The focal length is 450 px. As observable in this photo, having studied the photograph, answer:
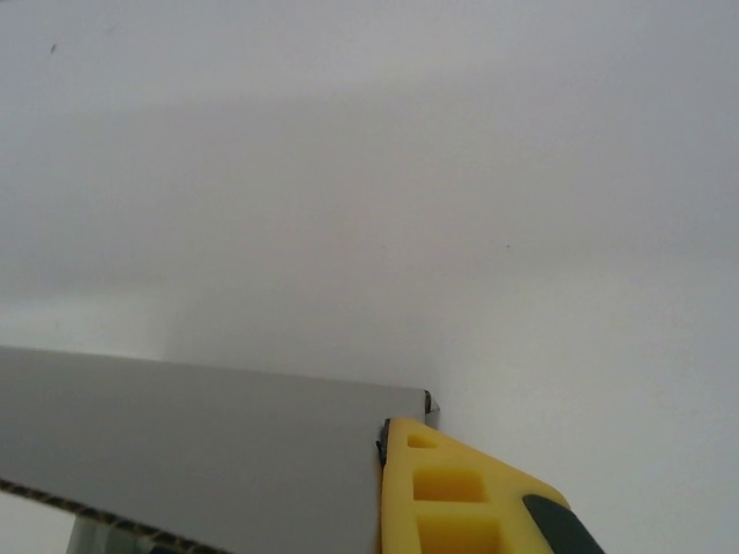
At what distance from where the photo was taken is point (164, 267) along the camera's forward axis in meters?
0.26

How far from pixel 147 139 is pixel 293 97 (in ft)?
0.32

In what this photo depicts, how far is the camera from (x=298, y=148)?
0.875 feet

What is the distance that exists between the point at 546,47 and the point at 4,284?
352 mm

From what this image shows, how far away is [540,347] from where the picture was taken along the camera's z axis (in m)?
0.22

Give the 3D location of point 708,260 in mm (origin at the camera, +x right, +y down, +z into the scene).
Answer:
(168, -8, 223)

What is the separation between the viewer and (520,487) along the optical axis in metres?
0.07

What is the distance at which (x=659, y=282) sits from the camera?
223 millimetres

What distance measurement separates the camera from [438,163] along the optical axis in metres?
0.25

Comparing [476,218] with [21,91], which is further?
[21,91]

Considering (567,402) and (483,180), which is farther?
(483,180)

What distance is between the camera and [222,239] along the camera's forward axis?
25.6cm

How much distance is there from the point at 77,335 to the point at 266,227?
121mm

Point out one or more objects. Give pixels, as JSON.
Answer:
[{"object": "card", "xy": [196, 450]}]

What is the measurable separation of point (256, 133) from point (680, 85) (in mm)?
245

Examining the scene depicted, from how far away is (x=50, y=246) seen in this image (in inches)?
10.56

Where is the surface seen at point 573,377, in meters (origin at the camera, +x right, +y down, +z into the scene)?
(0.097, 0.049, 0.216)

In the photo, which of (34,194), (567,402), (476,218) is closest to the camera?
(567,402)
